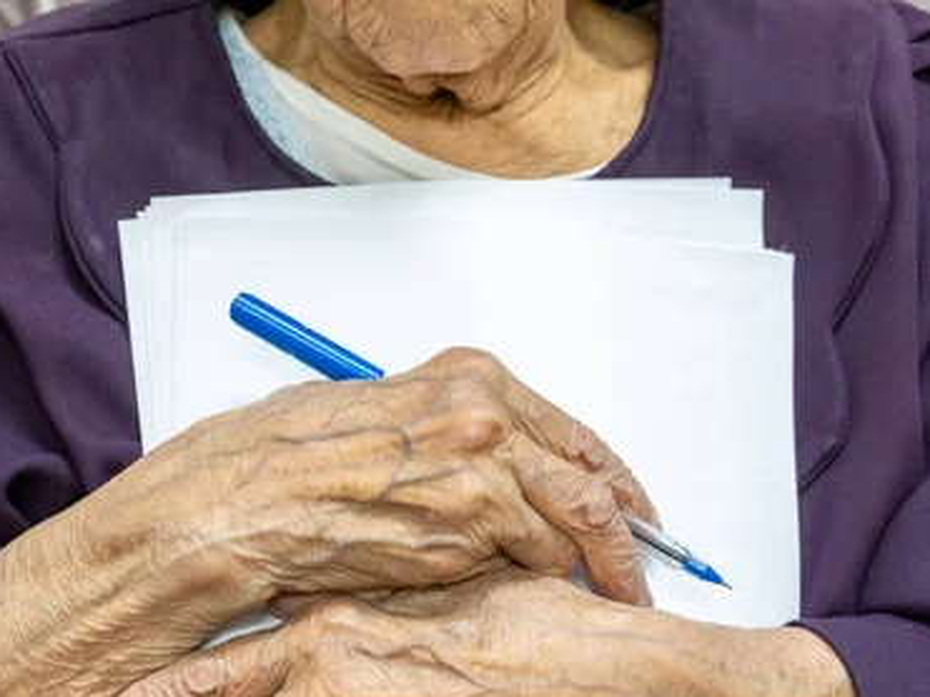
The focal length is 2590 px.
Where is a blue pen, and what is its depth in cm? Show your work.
Pixel: (364, 369)
Edges: (234, 304), (725, 585)
Size in pixels = sqrt((725 - 234)^2 + (585 - 304)^2) = 566 px
Real size ≈ 15.5 cm
Depth = focal length * real size / size in pixels = 2590 * 15.5 / 566 = 70.9 cm
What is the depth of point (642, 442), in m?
0.714
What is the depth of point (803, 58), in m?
0.771
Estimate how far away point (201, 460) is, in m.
0.678
